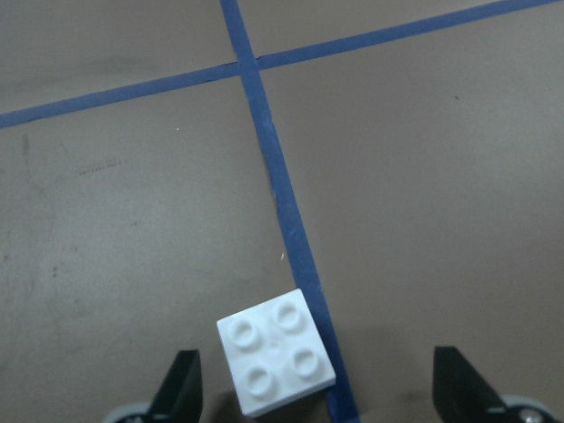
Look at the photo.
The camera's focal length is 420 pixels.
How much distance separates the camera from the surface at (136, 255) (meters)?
0.182 meters.
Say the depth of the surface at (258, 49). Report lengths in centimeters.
23.3 centimeters, roughly.
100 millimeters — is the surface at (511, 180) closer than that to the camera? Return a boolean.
False
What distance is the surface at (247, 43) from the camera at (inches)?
It's 9.3 inches away.
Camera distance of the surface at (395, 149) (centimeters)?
Looks like 19.6 centimeters.
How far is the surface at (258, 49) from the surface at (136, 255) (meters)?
I get 0.130 meters.
